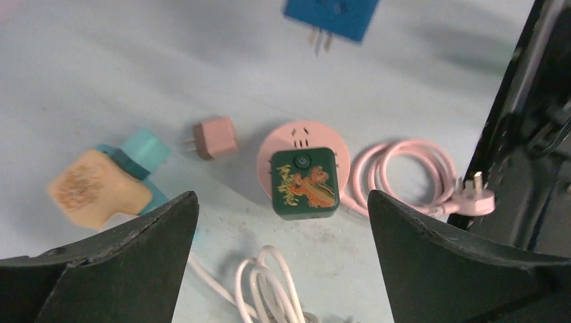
Prompt: If you cut the photo vertically between the blue cube socket and the plug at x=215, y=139, would the plug be on the right-hand piece?
Response: no

Prompt: Would packing the plug away shrink the tally of items right of the gripper in the camera's view?
Response: no

Prompt: Which direction should the blue cube socket be pushed, away from the camera or toward the camera, so it ends up the same distance from the lens as the plug?
Response: away from the camera

Prompt: With one ping from a sonar on the camera, would it pick up the echo off the blue cube socket after the one off the plug?
Response: no

